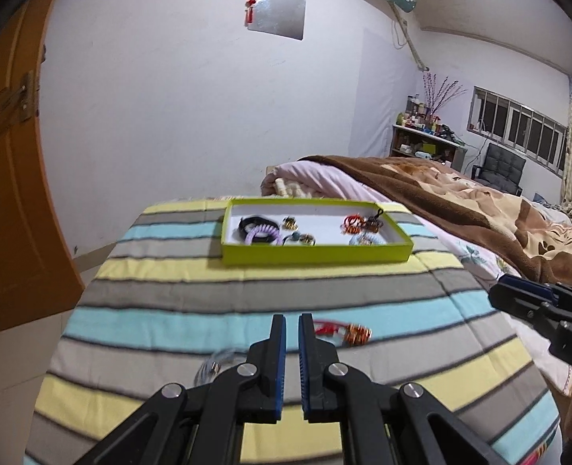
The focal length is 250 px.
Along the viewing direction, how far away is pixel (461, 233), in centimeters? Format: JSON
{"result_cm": 58.6}
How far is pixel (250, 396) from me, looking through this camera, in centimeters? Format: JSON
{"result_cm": 6.5}
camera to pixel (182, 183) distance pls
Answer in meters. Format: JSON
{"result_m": 1.228}
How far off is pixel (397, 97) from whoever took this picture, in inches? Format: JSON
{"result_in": 79.8}
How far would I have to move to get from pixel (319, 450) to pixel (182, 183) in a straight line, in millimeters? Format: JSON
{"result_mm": 1322}
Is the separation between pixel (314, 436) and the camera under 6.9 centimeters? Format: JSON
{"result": false}
